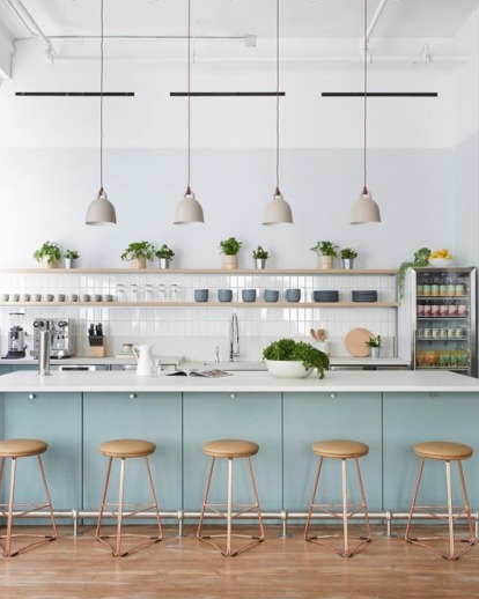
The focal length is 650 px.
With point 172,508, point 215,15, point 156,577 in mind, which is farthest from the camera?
point 215,15

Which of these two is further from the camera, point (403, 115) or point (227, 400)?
point (403, 115)

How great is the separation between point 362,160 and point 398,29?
1.29 m

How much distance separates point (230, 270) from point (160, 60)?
222cm

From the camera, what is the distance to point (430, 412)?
13.0ft

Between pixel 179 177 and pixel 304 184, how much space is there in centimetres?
127

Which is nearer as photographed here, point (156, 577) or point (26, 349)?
point (156, 577)

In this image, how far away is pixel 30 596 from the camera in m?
2.97

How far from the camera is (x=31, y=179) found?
6572 mm

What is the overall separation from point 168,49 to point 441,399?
4490 mm

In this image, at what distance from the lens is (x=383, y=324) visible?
6584mm

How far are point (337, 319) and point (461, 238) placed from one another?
1449 millimetres

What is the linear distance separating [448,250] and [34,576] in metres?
5.00

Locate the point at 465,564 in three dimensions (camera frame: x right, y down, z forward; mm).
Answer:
(1161, 1363, 3353)

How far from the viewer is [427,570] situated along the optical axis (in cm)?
327

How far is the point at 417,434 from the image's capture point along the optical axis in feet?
13.0

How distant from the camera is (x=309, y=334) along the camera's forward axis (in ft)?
21.6

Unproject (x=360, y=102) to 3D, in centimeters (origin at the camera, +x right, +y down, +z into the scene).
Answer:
(123, -201, 662)

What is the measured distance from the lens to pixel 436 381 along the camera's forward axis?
3.91 meters

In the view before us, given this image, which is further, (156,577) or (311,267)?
(311,267)

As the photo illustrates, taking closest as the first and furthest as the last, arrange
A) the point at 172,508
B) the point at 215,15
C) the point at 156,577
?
the point at 156,577
the point at 172,508
the point at 215,15

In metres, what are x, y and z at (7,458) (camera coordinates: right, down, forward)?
(-1.36, 0.94, 3.81)

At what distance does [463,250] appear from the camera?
6341 mm
